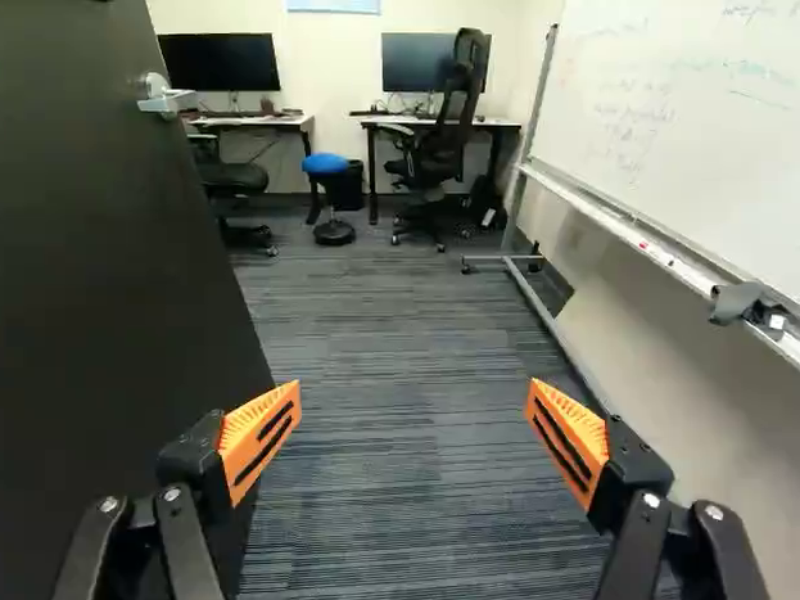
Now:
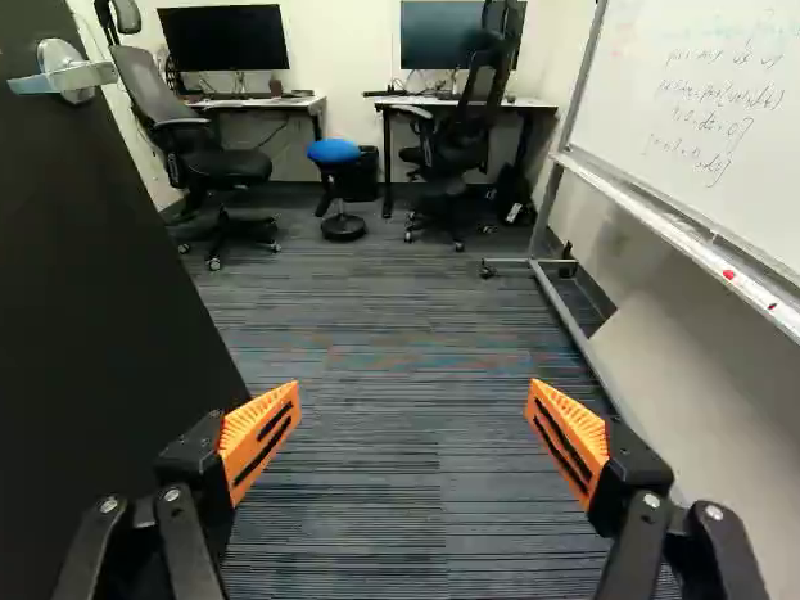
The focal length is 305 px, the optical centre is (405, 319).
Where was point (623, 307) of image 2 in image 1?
[579, 289]
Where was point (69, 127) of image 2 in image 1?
[161, 136]
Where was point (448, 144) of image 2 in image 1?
[428, 157]
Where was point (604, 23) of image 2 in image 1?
[552, 58]
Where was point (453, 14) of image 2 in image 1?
[429, 46]
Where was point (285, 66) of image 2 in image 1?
[277, 87]
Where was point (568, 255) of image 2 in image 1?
[536, 251]
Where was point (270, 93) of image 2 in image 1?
[262, 112]
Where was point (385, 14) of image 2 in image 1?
[367, 44]
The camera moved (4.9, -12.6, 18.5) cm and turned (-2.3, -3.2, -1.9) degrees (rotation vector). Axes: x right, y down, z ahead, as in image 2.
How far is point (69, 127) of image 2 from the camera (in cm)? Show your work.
Match in image 1: (161, 136)
Lens distortion: too large to triangulate
Estimated depth ≈ 42.7 cm
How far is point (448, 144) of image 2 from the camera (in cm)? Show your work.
Match in image 1: (428, 157)
Lens distortion: small
With the camera's turn undone = (428, 157) rotated by (2.3, 3.2, 1.9) degrees = (452, 141)
Parallax in x = 452 - 448 = 4 px, too small to triangulate
Estimated depth ≈ 178.7 cm
